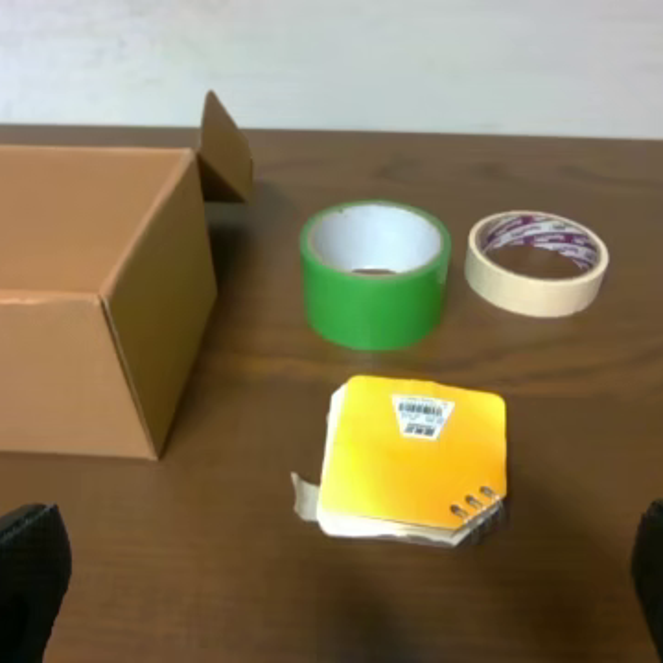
Compared with the notepad, is the green roll near x=374, y=242 farther from the camera or closer to it? Format: JSON
Answer: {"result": "farther"}
The notepad stays where it is. Does the white tape roll near x=542, y=297 need to be moved left or right to reach it? Format: JSON
Answer: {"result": "left"}
From the camera's view, to reach the green roll near x=374, y=242, which way must the white tape roll near x=542, y=297 travel horizontally? Format: JSON
Answer: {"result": "left"}
With respect to the picture, does the notepad head down or up to reach the green roll near x=374, y=242? Format: JSON
Answer: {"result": "up"}
When the notepad is moved to the white tape roll near x=542, y=297, is the motion up or down in the image? Format: JSON
Answer: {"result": "up"}
